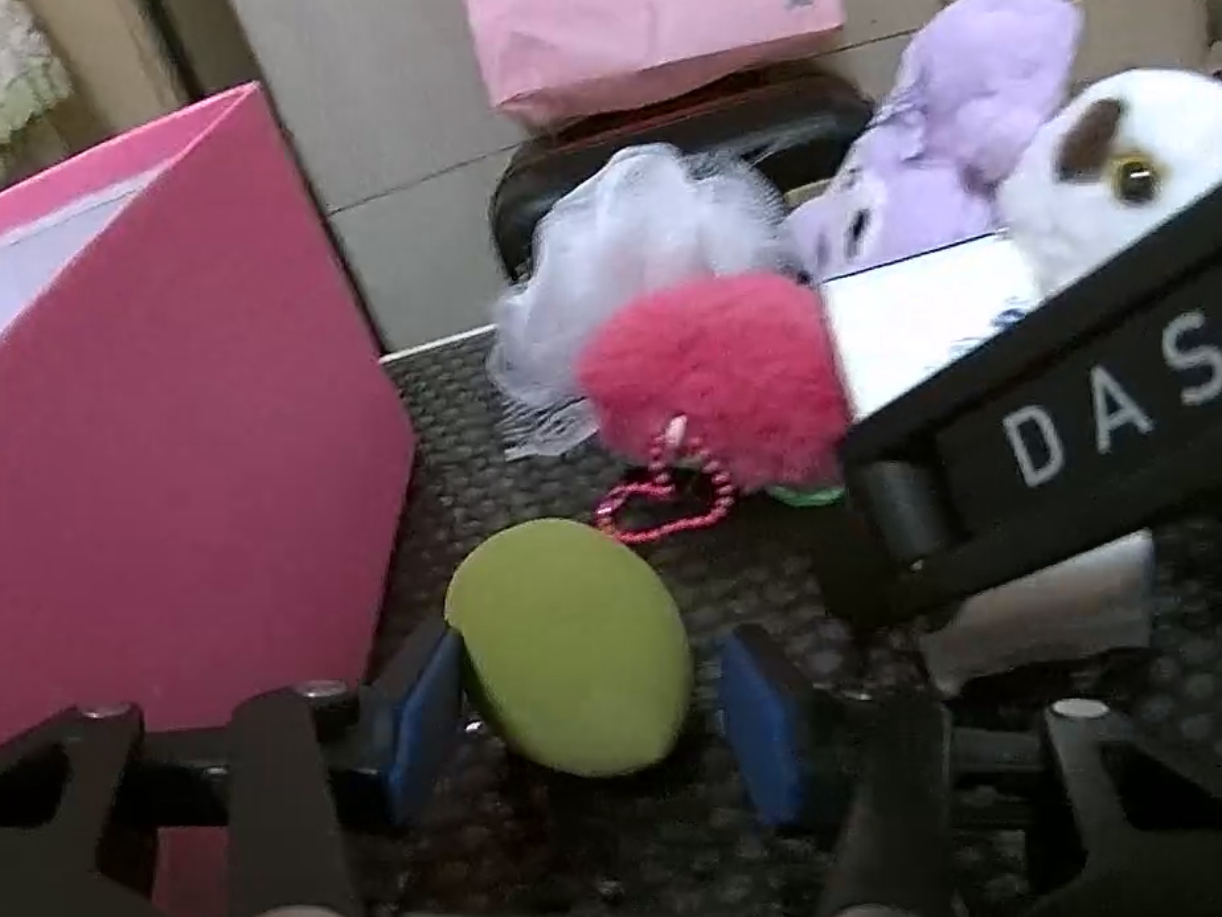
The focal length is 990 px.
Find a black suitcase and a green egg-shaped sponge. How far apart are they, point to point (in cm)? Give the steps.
Black suitcase: at (794, 121), depth ≈ 78.4 cm
Green egg-shaped sponge: at (581, 664), depth ≈ 14.4 cm
Offset across the image ≈ 33.4 cm
Depth offset = 78.4 - 14.4 = 64.0 cm
Straight-line distance = √(offset across the image² + depth offset²) = √(33.4² + 64.0²) = 72.2 cm
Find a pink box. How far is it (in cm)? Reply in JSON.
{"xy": [95, 443], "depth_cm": 13.2}
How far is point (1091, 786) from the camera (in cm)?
7.7
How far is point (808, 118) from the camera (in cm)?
78.3
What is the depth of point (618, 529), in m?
0.220
